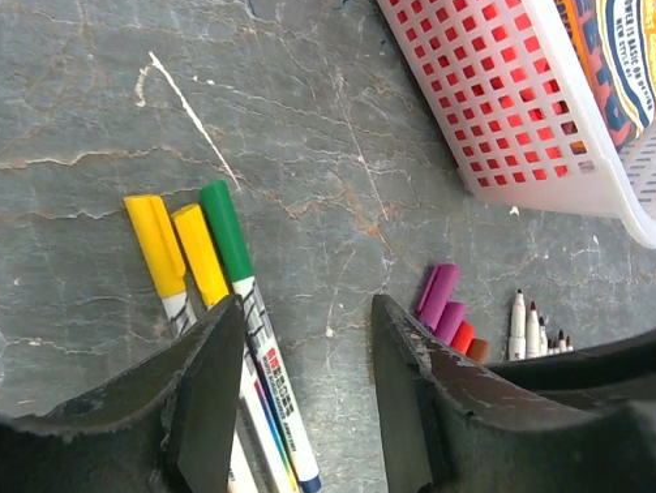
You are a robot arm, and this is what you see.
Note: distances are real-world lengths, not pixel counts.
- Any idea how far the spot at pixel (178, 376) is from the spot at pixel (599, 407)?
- 11.0 centimeters
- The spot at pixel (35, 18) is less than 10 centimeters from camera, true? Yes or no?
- no
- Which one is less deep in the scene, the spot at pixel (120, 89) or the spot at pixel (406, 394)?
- the spot at pixel (406, 394)
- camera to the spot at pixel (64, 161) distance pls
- 18.5 centimeters
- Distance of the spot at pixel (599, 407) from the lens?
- 13.5 centimeters
